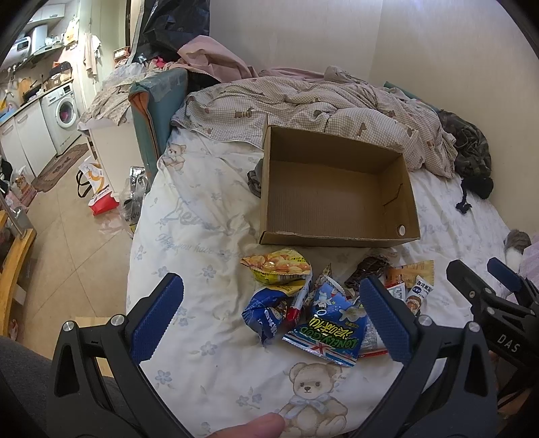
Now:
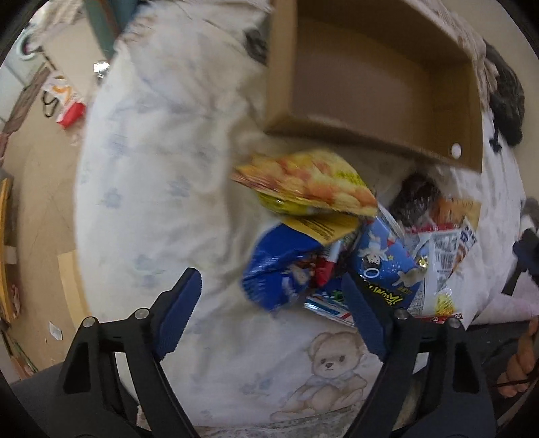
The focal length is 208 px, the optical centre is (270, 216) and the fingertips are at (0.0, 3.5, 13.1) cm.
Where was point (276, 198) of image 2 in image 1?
[261, 272]
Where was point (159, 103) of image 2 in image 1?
[195, 220]
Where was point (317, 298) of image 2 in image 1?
[291, 335]
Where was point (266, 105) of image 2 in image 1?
[259, 226]
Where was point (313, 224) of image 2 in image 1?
[282, 286]
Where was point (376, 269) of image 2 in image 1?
[324, 310]
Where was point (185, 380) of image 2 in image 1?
[196, 391]
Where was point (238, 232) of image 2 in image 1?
[242, 298]
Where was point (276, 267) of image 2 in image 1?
[261, 305]
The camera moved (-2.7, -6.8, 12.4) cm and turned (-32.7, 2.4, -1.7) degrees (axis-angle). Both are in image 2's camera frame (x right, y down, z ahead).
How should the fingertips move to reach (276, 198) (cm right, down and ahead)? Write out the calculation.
Match in image 1: (261, 272)
Lens distortion: too large to triangulate
Estimated depth: about 13.8 cm
Right of the camera = (x - centre x) * depth / focal length = (276 - 270) * 13.8 / 208 = 0.4 cm
Down from the camera = (y - centre y) * depth / focal length = (198 - 216) * 13.8 / 208 = -1.2 cm
From the fingertips = (right, down, depth) - fingertips = (0.4, -1.2, 13.8) - (0.0, 3.5, 13.1) = (0.4, -4.7, 0.7) cm
Between the fingers? no
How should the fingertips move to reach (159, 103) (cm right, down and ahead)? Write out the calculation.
Match in image 1: (195, 220)
Lens distortion: too large to triangulate
Estimated depth: about 18.3 cm
Right of the camera: about -12.5 cm
Down from the camera: about -12.6 cm
From the fingertips = (right, down, depth) - fingertips = (-12.5, -12.6, 18.3) - (0.0, 3.5, 13.1) = (-12.5, -16.1, 5.2) cm
Between the fingers? no
